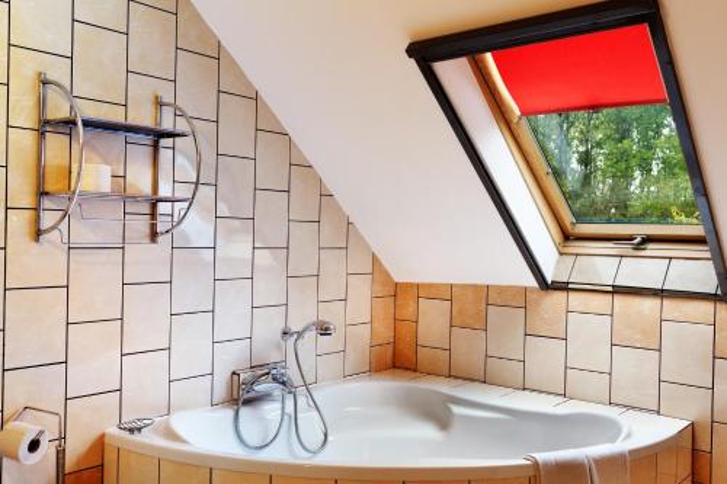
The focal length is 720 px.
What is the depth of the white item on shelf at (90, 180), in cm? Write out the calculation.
Endpoints: (70, 178), (111, 178)
Actual span ≈ 12.7 cm
Span in pixels = 111 - 70 = 41 px
Depth = focal length · actual span / span in pixels = 720 · 12.7 / 41 = 223.0 cm
